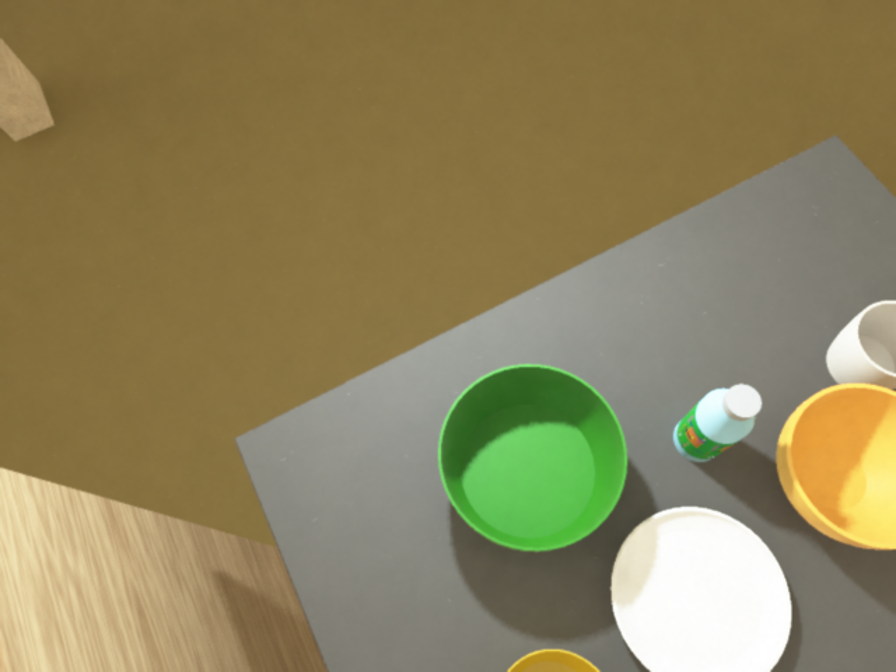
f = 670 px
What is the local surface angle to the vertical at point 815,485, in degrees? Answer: 90
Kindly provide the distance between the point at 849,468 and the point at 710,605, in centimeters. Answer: 20.9
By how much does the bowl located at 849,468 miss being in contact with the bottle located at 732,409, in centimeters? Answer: 3.7
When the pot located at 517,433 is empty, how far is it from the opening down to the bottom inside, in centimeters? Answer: 8.1
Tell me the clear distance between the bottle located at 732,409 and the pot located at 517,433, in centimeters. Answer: 7.2
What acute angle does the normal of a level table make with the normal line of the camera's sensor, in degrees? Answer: 22
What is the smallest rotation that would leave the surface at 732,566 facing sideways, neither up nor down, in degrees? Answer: 90
